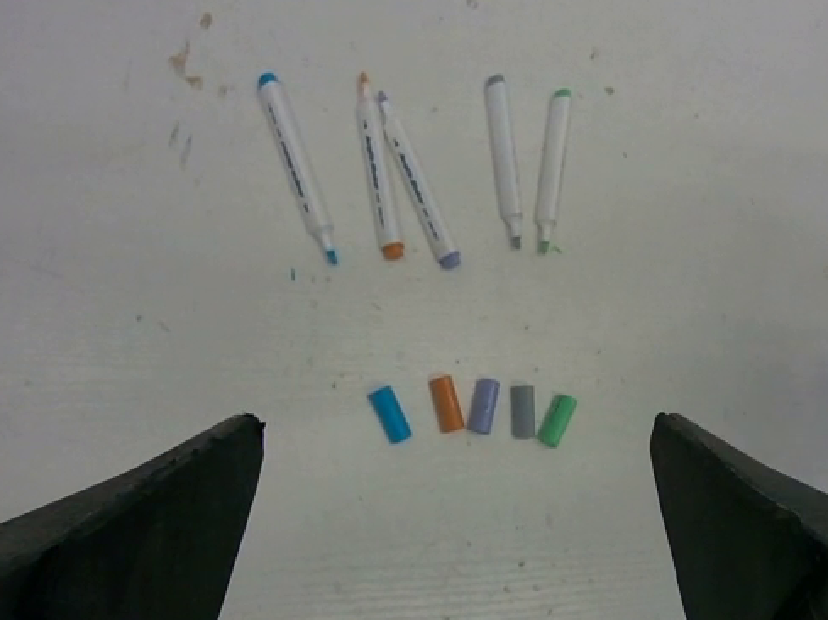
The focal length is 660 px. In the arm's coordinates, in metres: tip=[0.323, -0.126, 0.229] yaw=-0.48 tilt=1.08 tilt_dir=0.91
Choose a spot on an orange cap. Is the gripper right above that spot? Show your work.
Orange cap: pixel (444, 397)
Going straight down, the gripper lands at: (348, 444)
Gap right in the picture ≈ 0.051 m
Gap up in the picture ≈ 0.026 m
Picture right, in the arm's axes = (cos(yaw), sin(yaw)) = (cos(-0.48), sin(-0.48)) = (0.887, -0.462)
Picture up, in the arm's axes = (-sin(yaw), cos(yaw)) = (0.462, 0.887)
Move = gap right × picture right + gap up × picture up = 0.051 × (0.887, -0.462) + 0.026 × (0.462, 0.887) = (0.057, -0.001) m
Target = tip + move = (0.323, -0.126) + (0.057, -0.001) = (0.380, -0.127) m
Length of the move = √(0.057² + (-0.001)²) = 0.057 m
Lined up (within 0.02 m)? 0.057 ≥ 0.02, so no
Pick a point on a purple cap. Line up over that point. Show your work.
Purple cap: pixel (485, 397)
Going straight down, the gripper lands at: (348, 444)
Gap right in the picture ≈ 0.074 m
Gap up in the picture ≈ 0.027 m
Picture right, in the arm's axes = (cos(yaw), sin(yaw)) = (cos(-0.48), sin(-0.48)) = (0.887, -0.462)
Picture up, in the arm's axes = (-sin(yaw), cos(yaw)) = (0.462, 0.887)
Move = gap right × picture right + gap up × picture up = 0.074 × (0.887, -0.462) + 0.027 × (0.462, 0.887) = (0.078, -0.010) m
Target = tip + move = (0.323, -0.126) + (0.078, -0.010) = (0.401, -0.136) m
Length of the move = √(0.078² + (-0.010)²) = 0.079 m
Lined up before the move (within 0.02 m)? 0.079 ≥ 0.02, so no
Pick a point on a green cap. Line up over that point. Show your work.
Green cap: pixel (561, 410)
Going straight down, the gripper lands at: (348, 444)
Gap right in the picture ≈ 0.121 m
Gap up in the picture ≈ 0.021 m
Picture right, in the arm's axes = (cos(yaw), sin(yaw)) = (cos(-0.48), sin(-0.48)) = (0.887, -0.462)
Picture up, in the arm's axes = (-sin(yaw), cos(yaw)) = (0.462, 0.887)
Move = gap right × picture right + gap up × picture up = 0.121 × (0.887, -0.462) + 0.021 × (0.462, 0.887) = (0.117, -0.037) m
Target = tip + move = (0.323, -0.126) + (0.117, -0.037) = (0.440, -0.163) m
Length of the move = √(0.117² + (-0.037)²) = 0.123 m
Lined up before the move (within 0.02 m)? 0.123 ≥ 0.02, so no
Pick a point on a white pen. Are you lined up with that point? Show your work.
White pen: pixel (271, 92)
Going straight down, the gripper lands at: (348, 444)
Gap right in the picture ≈ -0.053 m
Gap up in the picture ≈ 0.189 m
Picture right, in the arm's axes = (cos(yaw), sin(yaw)) = (cos(-0.48), sin(-0.48)) = (0.887, -0.462)
Picture up, in the arm's axes = (-sin(yaw), cos(yaw)) = (0.462, 0.887)
Move = gap right × picture right + gap up × picture up = -0.053 × (0.887, -0.462) + 0.189 × (0.462, 0.887) = (0.040, 0.192) m
Target = tip + move = (0.323, -0.126) + (0.040, 0.192) = (0.363, 0.066) m
Length of the move = √(0.040² + 0.192²) = 0.196 m
Lined up (within 0.02 m)? 0.196 ≥ 0.02, so no
